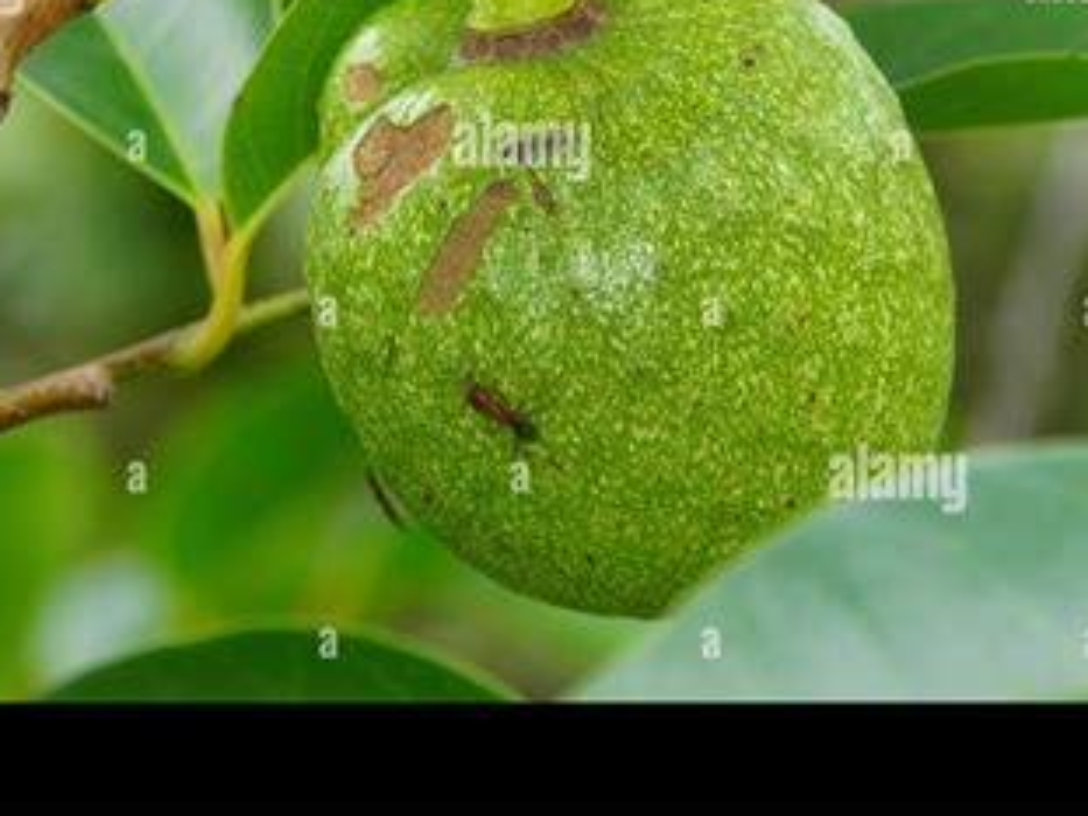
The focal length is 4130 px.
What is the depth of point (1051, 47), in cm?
56.7
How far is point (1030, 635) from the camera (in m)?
0.375
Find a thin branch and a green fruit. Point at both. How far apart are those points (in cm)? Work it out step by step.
Thin branch: pixel (50, 397), depth ≈ 53.3 cm
Green fruit: pixel (624, 278), depth ≈ 49.4 cm
Difference across the image ≈ 7.5 cm
Depth difference = 53.3 − 49.4 = 3.9 cm
Distance = √(difference across the image² + depth difference²) = √(7.5² + 3.9²) = 8.5 cm
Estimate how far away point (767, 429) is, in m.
0.497
